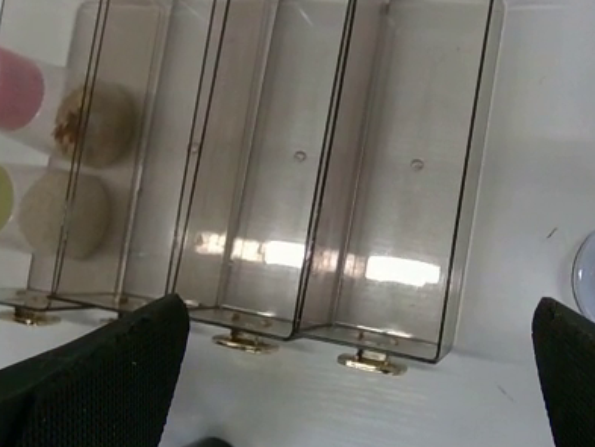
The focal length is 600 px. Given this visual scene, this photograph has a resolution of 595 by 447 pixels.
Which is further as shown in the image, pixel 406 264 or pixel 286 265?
pixel 286 265

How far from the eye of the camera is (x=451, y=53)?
0.368m

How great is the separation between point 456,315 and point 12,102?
28.7cm

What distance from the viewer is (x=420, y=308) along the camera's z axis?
1.173 ft

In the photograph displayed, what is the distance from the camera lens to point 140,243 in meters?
0.437

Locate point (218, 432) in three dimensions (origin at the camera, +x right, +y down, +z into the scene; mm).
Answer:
(-51, 138, 399)

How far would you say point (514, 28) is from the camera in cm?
35.5

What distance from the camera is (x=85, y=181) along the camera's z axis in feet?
1.401

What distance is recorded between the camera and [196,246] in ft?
1.379

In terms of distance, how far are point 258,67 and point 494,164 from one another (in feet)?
0.576

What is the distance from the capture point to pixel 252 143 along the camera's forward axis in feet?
1.355

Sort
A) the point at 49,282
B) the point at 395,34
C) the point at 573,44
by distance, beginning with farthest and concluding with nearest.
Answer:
the point at 49,282 → the point at 395,34 → the point at 573,44

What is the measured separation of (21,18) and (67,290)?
0.714ft

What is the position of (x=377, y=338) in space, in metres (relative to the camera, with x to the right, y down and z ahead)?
(0.049, 0.070, 0.359)

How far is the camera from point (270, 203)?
40.3cm

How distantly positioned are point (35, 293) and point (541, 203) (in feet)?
1.143

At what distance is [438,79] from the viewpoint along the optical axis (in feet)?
1.212

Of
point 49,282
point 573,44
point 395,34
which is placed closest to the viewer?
point 573,44

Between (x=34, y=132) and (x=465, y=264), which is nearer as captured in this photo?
(x=465, y=264)

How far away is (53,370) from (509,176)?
30.1cm

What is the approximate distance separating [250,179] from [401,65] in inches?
4.94

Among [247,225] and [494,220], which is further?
[247,225]

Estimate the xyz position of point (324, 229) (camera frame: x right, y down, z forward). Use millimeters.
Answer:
(18, 4, 380)
